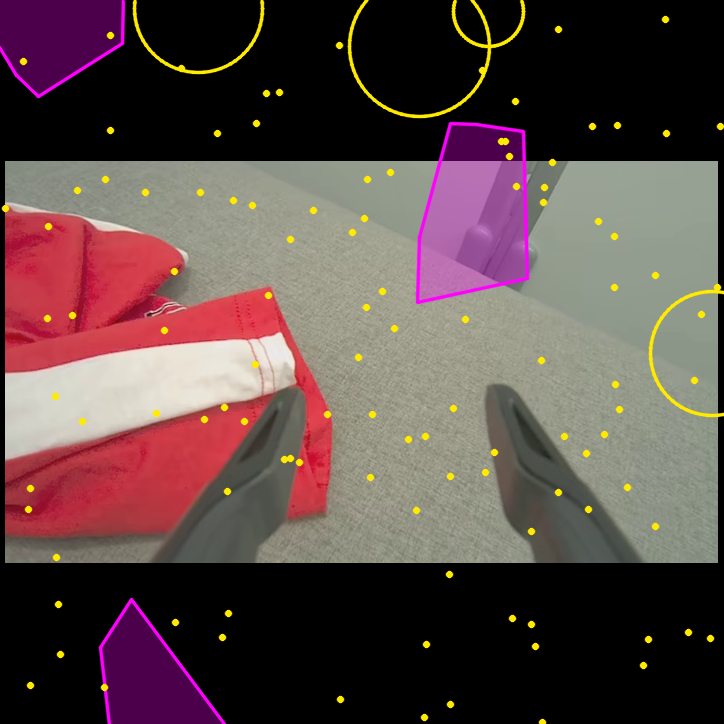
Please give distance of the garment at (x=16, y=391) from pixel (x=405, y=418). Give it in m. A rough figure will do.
0.18m

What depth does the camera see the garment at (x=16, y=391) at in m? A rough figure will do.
0.18m

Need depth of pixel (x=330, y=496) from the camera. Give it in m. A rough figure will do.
0.22m

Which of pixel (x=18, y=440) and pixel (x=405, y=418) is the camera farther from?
Pixel (x=405, y=418)

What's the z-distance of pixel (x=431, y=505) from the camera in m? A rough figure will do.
0.22m

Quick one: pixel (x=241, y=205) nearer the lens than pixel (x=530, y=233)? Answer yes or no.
Yes

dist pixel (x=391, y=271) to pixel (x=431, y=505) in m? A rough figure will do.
0.18m

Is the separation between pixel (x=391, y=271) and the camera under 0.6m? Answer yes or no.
Yes

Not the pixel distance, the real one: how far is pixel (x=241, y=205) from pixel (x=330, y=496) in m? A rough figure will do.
0.25m

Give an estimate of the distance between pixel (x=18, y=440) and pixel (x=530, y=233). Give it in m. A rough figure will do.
0.59m

